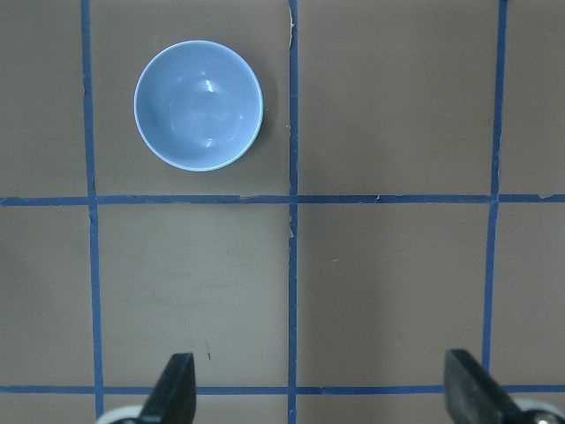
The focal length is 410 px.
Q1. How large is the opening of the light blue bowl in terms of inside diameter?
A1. 12.5 cm

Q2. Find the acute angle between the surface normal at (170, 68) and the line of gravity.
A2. 60 deg

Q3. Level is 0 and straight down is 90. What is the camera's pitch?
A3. 86 deg

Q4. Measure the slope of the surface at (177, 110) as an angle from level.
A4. 19 deg

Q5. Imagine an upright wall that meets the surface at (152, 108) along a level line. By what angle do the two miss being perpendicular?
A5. 62 deg

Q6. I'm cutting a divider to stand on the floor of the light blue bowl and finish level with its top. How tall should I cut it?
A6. 4.7 cm

